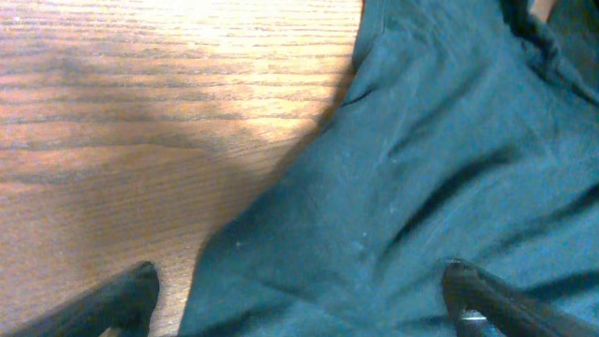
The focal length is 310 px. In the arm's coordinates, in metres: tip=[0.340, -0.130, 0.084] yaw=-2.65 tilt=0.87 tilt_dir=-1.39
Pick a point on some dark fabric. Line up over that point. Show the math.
Dark fabric: at (445, 172)
Where the gripper would land: (244, 279)
Error right in the image ≈ 0.162 m
Error up in the image ≈ 0.087 m
Image right, in the arm's axes = (cos(yaw), sin(yaw)) = (cos(-2.65), sin(-2.65)) = (-0.882, -0.472)
Image up, in the arm's axes = (-sin(yaw), cos(yaw)) = (0.472, -0.882)
Move = error right * image right + error up * image up = 0.162 * (-0.882, -0.472) + 0.087 * (0.472, -0.882) = (-0.102, -0.153) m
New position = tip + move = (0.340, -0.130) + (-0.102, -0.153) = (0.238, -0.283) m
Length of the move = sqrt((-0.102)^2 + (-0.153)^2) = 0.184 m
Already lined up (within 0.02 m)? 0.184 >= 0.02, so no
